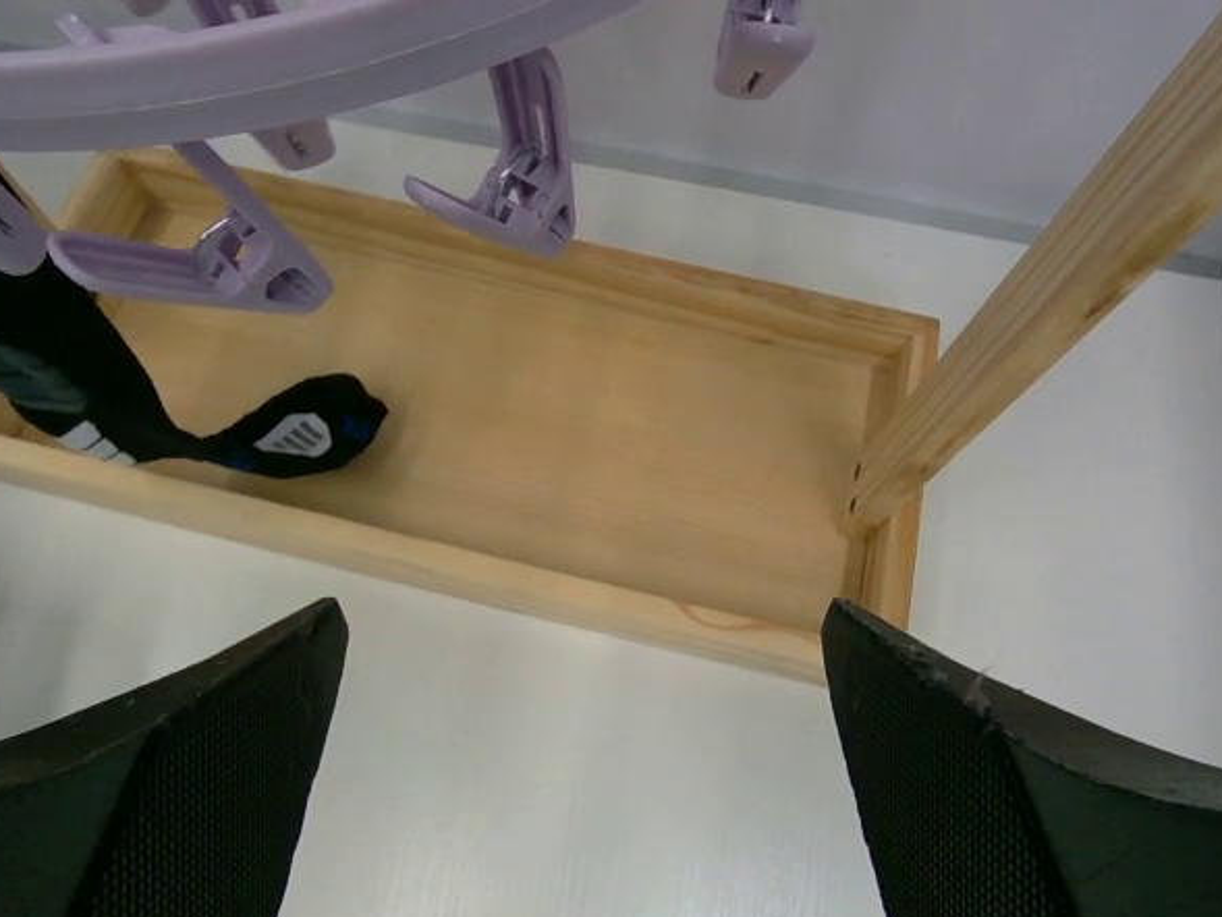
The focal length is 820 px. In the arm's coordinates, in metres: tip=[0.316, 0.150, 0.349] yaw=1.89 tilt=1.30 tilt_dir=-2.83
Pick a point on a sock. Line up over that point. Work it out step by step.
Sock: at (32, 337)
Going straight down, the gripper lands at: (573, 789)
Offset right in the picture ≈ -0.216 m
Offset up in the picture ≈ 0.147 m
Picture right, in the arm's axes = (cos(yaw), sin(yaw)) = (cos(1.89), sin(1.89)) = (-0.314, 0.949)
Picture up, in the arm's axes = (-sin(yaw), cos(yaw)) = (-0.949, -0.314)
Move = offset right × picture right + offset up × picture up = -0.216 × (-0.314, 0.949) + 0.147 × (-0.949, -0.314) = (-0.072, -0.251) m
Goal = tip + move = (0.316, 0.150) + (-0.072, -0.251) = (0.244, -0.101) m
Length of the move = √((-0.072)² + (-0.251)²) = 0.261 m
Lined up already (within 0.02 m)? 0.261 ≥ 0.02, so no
